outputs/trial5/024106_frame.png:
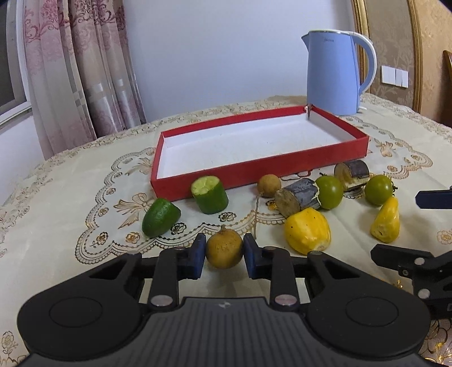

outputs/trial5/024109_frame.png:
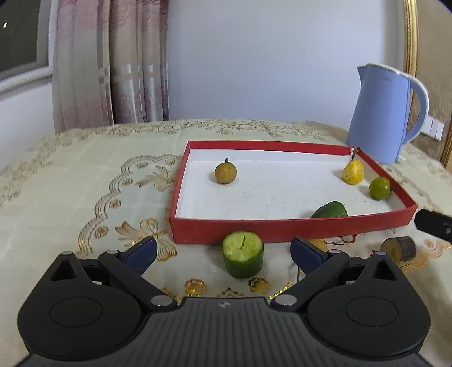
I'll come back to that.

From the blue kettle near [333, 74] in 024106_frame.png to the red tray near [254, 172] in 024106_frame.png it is 0.401 m.
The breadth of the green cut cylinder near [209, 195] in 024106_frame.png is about 0.033 m.
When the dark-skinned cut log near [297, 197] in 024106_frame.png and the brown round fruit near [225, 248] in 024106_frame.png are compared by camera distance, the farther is the dark-skinned cut log.
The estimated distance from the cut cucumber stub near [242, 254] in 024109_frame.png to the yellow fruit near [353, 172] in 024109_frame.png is 0.245 m.
